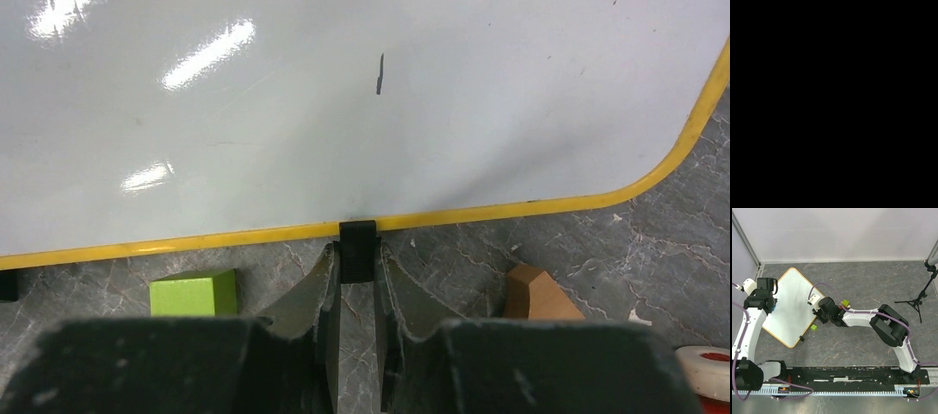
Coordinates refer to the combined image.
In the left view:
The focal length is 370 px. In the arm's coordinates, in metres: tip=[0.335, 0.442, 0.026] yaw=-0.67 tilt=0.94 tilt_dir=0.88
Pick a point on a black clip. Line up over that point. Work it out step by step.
Black clip: pixel (359, 237)
Spot straight below the gripper: (359, 249)
Error right in the image ≈ 0.000 m
Error up in the image ≈ 0.005 m
Image right, in the arm's axes = (cos(yaw), sin(yaw)) = (cos(-0.67), sin(-0.67)) = (0.784, -0.621)
Image up, in the arm's axes = (-sin(yaw), cos(yaw)) = (0.621, 0.784)
Move = error right * image right + error up * image up = 0.000 * (0.784, -0.621) + 0.005 * (0.621, 0.784) = (0.003, 0.004) m
New position = tip + move = (0.335, 0.442) + (0.003, 0.004) = (0.338, 0.446) m
Distance to move = sqrt(0.003^2 + 0.004^2) = 0.005 m
Lined up before moving (within 0.02 m)? 0.005 < 0.02, so yes
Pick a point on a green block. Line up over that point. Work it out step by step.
Green block: pixel (194, 294)
Spot straight below the gripper: (359, 249)
Error right in the image ≈ -0.062 m
Error up in the image ≈ -0.016 m
Image right, in the arm's axes = (cos(yaw), sin(yaw)) = (cos(-0.67), sin(-0.67)) = (0.784, -0.621)
Image up, in the arm's axes = (-sin(yaw), cos(yaw)) = (0.621, 0.784)
Move = error right * image right + error up * image up = -0.062 * (0.784, -0.621) + (-0.016) * (0.621, 0.784) = (-0.059, 0.026) m
New position = tip + move = (0.335, 0.442) + (-0.059, 0.026) = (0.276, 0.468) m
Distance to move = sqrt((-0.059)^2 + 0.026^2) = 0.064 m
Lined up before moving (within 0.02 m)? 0.064 >= 0.02, so no
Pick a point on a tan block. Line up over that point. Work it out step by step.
Tan block: pixel (534, 294)
Spot straight below the gripper: (359, 249)
Error right in the image ≈ 0.066 m
Error up in the image ≈ -0.016 m
Image right, in the arm's axes = (cos(yaw), sin(yaw)) = (cos(-0.67), sin(-0.67)) = (0.784, -0.621)
Image up, in the arm's axes = (-sin(yaw), cos(yaw)) = (0.621, 0.784)
Move = error right * image right + error up * image up = 0.066 * (0.784, -0.621) + (-0.016) * (0.621, 0.784) = (0.042, -0.054) m
New position = tip + move = (0.335, 0.442) + (0.042, -0.054) = (0.377, 0.388) m
Distance to move = sqrt(0.042^2 + (-0.054)^2) = 0.068 m
Lined up before moving (within 0.02 m)? 0.068 >= 0.02, so no
